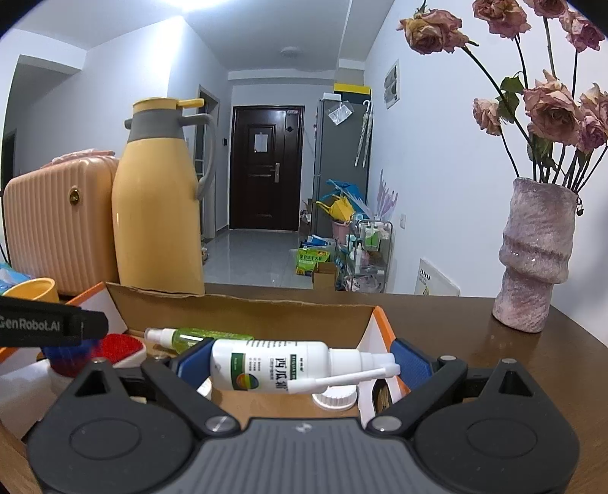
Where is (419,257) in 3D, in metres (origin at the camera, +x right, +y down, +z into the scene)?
(0.605, -0.090, 1.420)

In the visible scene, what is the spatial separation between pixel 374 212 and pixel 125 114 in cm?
265.3

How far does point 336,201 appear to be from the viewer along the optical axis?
8.299 feet

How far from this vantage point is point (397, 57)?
1.585 metres

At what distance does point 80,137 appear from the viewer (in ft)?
6.852

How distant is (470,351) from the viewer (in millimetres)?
319

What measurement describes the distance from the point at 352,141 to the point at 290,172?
182.1cm

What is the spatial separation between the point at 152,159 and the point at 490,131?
0.524 meters

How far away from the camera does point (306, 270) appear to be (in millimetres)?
2687

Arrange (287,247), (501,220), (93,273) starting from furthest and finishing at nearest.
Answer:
(287,247) → (501,220) → (93,273)

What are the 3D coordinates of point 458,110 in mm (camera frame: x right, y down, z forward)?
(650, -693, 921)

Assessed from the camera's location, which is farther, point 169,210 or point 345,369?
point 169,210

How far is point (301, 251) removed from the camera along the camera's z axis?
2717mm

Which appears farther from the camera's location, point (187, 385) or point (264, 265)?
point (264, 265)

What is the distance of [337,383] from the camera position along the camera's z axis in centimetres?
11.9

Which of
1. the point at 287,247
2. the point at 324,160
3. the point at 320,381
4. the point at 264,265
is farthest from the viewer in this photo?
the point at 287,247

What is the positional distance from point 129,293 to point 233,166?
4.475 metres

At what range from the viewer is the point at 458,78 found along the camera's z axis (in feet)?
2.824

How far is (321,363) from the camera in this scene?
12.4 centimetres

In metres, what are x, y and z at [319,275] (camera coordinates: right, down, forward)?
(0.099, 0.010, 2.073)

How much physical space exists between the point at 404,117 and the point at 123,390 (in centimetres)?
200.6

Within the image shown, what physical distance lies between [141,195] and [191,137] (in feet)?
10.375

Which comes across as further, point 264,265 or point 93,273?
point 264,265
